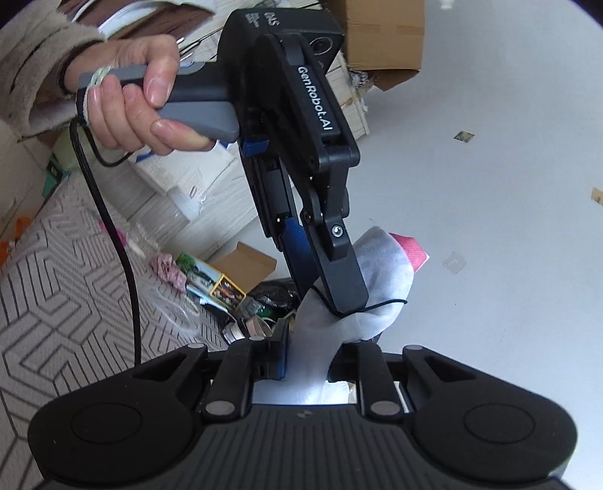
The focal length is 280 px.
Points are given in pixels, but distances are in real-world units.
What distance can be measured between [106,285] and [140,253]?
21.0cm

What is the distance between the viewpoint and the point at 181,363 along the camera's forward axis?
7.6cm

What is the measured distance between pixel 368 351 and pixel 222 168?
0.95 m

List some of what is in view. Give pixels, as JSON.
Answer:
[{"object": "thin black cord", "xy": [380, 304]}]

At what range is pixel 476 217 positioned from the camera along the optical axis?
2.711 ft

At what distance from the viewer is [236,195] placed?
3.684ft

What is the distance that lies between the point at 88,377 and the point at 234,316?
488 millimetres

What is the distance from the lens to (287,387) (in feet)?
0.34

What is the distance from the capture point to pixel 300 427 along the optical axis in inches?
1.96

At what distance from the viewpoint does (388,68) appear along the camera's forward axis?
1097mm

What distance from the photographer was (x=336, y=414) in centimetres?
5.4

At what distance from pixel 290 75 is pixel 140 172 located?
0.86 meters

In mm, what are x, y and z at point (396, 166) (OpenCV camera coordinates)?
(406, -408, 1131)

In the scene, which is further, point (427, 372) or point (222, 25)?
point (222, 25)

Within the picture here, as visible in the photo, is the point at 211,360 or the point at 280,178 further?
the point at 280,178

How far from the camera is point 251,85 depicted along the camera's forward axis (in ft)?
0.44

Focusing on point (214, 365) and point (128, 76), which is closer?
point (214, 365)

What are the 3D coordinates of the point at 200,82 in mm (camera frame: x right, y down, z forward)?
(-62, -107, 137)
